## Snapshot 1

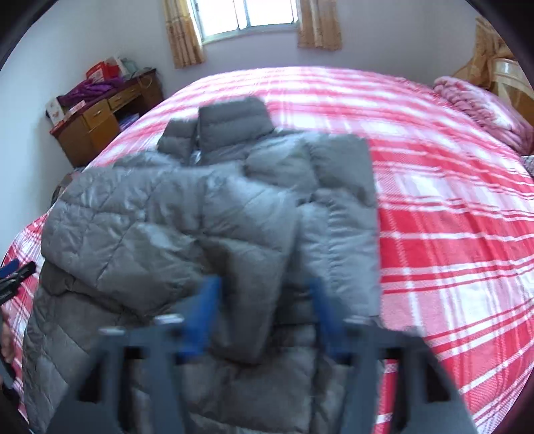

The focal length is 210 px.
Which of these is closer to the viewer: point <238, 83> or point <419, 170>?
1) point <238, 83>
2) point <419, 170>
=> 2) point <419, 170>
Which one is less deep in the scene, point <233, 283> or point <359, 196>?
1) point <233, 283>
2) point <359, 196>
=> 1) point <233, 283>
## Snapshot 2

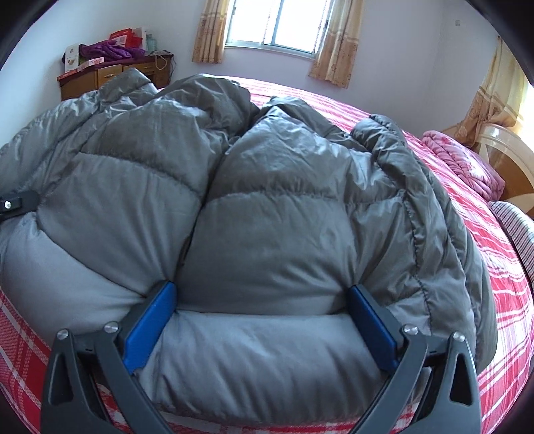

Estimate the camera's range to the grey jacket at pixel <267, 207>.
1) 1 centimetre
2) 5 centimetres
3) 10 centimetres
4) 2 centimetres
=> 3) 10 centimetres
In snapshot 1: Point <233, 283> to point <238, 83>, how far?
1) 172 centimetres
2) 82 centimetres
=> 2) 82 centimetres
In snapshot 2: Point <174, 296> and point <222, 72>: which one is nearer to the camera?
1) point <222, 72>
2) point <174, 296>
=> 2) point <174, 296>
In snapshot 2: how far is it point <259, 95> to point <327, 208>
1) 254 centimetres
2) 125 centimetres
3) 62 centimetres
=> 3) 62 centimetres
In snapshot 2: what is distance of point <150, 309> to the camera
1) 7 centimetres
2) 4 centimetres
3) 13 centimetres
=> 1) 7 centimetres
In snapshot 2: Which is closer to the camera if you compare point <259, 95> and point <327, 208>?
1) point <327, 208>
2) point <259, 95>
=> 1) point <327, 208>
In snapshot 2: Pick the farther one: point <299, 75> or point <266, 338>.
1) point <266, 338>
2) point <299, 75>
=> 2) point <299, 75>
